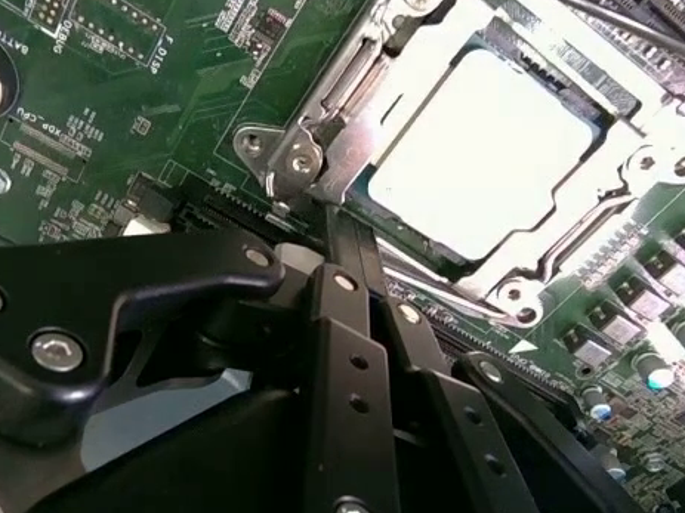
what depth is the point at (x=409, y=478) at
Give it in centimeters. 8.4cm
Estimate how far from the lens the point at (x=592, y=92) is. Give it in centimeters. 14.2cm
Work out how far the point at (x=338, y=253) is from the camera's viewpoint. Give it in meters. 0.131m
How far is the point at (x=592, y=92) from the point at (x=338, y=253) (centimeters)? 7.1cm
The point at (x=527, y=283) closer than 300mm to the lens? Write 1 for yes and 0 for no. 1
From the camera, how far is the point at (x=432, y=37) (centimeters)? 13.0cm
